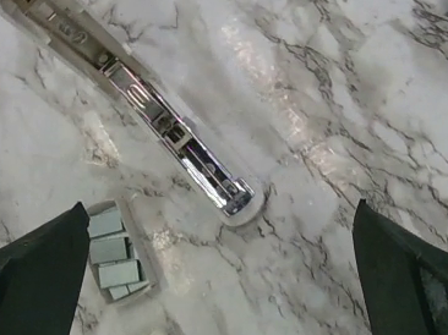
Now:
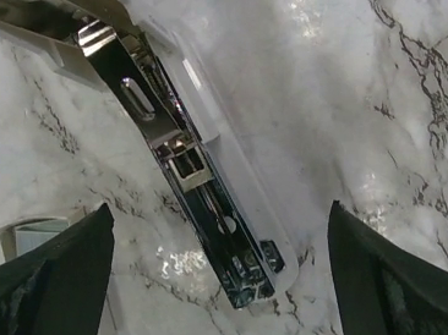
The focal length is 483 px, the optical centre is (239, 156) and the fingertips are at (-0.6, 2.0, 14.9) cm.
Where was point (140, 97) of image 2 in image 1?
[139, 94]
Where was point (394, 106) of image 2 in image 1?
[295, 83]
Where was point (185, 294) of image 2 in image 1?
[199, 240]
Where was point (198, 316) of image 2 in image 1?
[211, 254]
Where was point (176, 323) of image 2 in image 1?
[198, 264]
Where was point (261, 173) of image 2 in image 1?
[228, 144]
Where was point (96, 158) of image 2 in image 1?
[128, 167]
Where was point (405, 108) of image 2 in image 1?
[301, 82]
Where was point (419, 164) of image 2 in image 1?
[321, 111]
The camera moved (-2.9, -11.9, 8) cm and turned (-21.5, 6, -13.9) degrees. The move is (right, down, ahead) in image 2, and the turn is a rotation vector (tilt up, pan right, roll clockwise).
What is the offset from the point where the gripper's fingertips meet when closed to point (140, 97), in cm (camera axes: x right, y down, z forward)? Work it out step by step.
In image 1: (139, 94)
Lens distortion: small
Corrected for the turn = (139, 94) rotated by (21.5, -6, 13.9) degrees = (112, -148)
Parallax in y = -148 - 97 = -245 px
Pixels from centre = -148 - 156 = -304 px
Depth = (focal length * move down - pixels from centre * move ahead) / parallax = (483 * (-11.9) - (-304) * 8) / (-245) = (-5747.7 - (-2432)) / (-245) = -3315.7 / (-245) = 13.5 cm
Right of the camera = (x - centre x) * depth / focal length = (140 - 239) * 13.5 / 483 = -2.8 cm
Down from the camera = (y - centre y) * depth / focal length = (97 - 156) * 13.5 / 483 = -1.6 cm
From the fingertips = (right, down, depth) - fingertips = (-2.8, -1.6, 13.5) - (-0.6, 2.0, 14.9) = (-2.2, -3.6, -1.4) cm
Between the fingers? no
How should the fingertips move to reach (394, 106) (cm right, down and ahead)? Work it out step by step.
In image 1: (295, 83)
Lens distortion: small
Corrected for the turn = (295, 83) rotated by (21.5, -6, 13.9) degrees = (290, -108)
Parallax in y = -108 - 106 = -214 px
Pixels from centre = -108 - 156 = -264 px
Depth = (focal length * move down - pixels from centre * move ahead) / parallax = (483 * (-11.9) - (-264) * 8) / (-214) = (-5747.7 - (-2112)) / (-214) = -3635.7 / (-214) = 17.0 cm
Right of the camera = (x - centre x) * depth / focal length = (394 - 239) * 17.0 / 483 = 5.5 cm
Down from the camera = (y - centre y) * depth / focal length = (106 - 156) * 17.0 / 483 = -1.8 cm
From the fingertips = (right, down, depth) - fingertips = (5.5, -1.8, 17.0) - (-0.6, 2.0, 14.9) = (6.1, -3.8, 2.1) cm
Between the fingers? no
